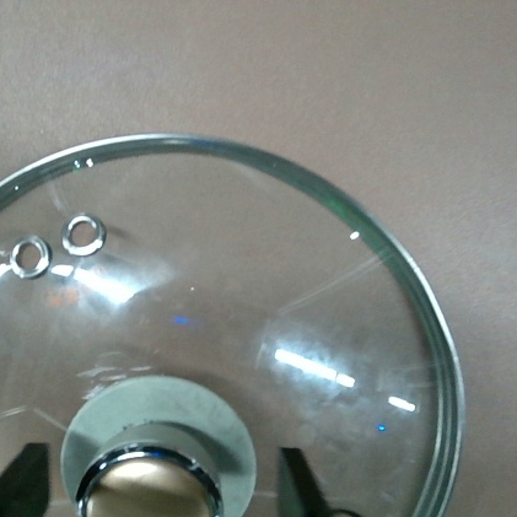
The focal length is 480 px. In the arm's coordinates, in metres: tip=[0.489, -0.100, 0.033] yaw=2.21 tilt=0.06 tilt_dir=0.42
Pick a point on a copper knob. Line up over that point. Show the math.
Copper knob: pixel (150, 515)
Going straight down, the gripper lands at: (163, 479)
Offset right in the image ≈ -0.003 m
Offset up in the image ≈ -0.002 m
Image right, in the arm's axes = (cos(yaw), sin(yaw)) = (cos(2.21), sin(2.21)) = (-0.597, 0.803)
Image up, in the arm's axes = (-sin(yaw), cos(yaw)) = (-0.803, -0.597)
Move = offset right × image right + offset up × image up = -0.003 × (-0.597, 0.803) + (-0.002) × (-0.803, -0.597) = (0.003, -0.001) m
Goal = tip + move = (0.489, -0.100) + (0.003, -0.001) = (0.492, -0.101) m
Length of the move = √(0.003² + (-0.001)²) = 0.003 m
Lined up before moving (within 0.02 m)? 0.003 < 0.02, so yes
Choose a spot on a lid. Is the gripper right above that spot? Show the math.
Lid: pixel (165, 295)
Going straight down, the gripper lands at: (163, 479)
Offset right in the image ≈ 0.000 m
Offset up in the image ≈ 0.059 m
Image right, in the arm's axes = (cos(yaw), sin(yaw)) = (cos(2.21), sin(2.21)) = (-0.597, 0.803)
Image up, in the arm's axes = (-sin(yaw), cos(yaw)) = (-0.803, -0.597)
Move = offset right × image right + offset up × image up = 0.000 × (-0.597, 0.803) + 0.059 × (-0.803, -0.597) = (-0.047, -0.035) m
Goal = tip + move = (0.489, -0.100) + (-0.047, -0.035) = (0.442, -0.135) m
Length of the move = √((-0.047)² + (-0.035)²) = 0.059 m
Lined up (within 0.02 m)? 0.059 ≥ 0.02, so no
